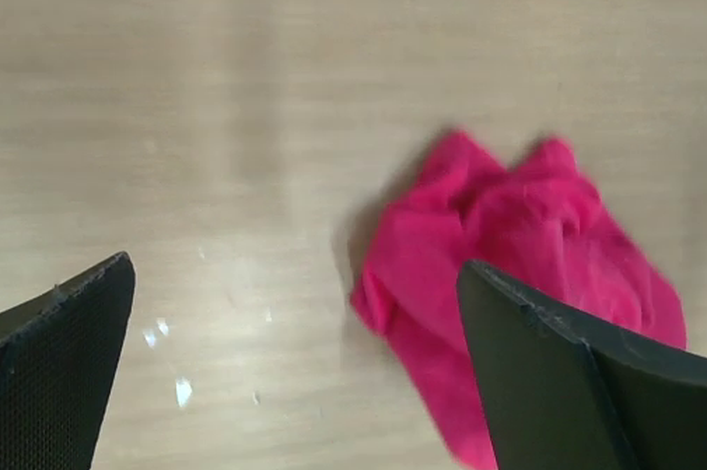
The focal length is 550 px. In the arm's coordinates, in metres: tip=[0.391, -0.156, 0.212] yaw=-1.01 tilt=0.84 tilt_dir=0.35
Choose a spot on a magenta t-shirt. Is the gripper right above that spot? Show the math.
Magenta t-shirt: pixel (521, 265)
Spot straight below the gripper: (230, 207)
Gap right in the picture ≈ 0.155 m
Gap up in the picture ≈ -0.030 m
Picture right, in the arm's axes = (cos(yaw), sin(yaw)) = (cos(-1.01), sin(-1.01)) = (0.532, -0.847)
Picture up, in the arm's axes = (-sin(yaw), cos(yaw)) = (0.847, 0.532)
Move = gap right · picture right + gap up · picture up = 0.155 · (0.532, -0.847) + (-0.030) · (0.847, 0.532) = (0.057, -0.147) m
Target = tip + move = (0.391, -0.156) + (0.057, -0.147) = (0.448, -0.303) m
Distance to move = √(0.057² + (-0.147)²) = 0.158 m
Lined up (within 0.02 m)? 0.158 ≥ 0.02, so no
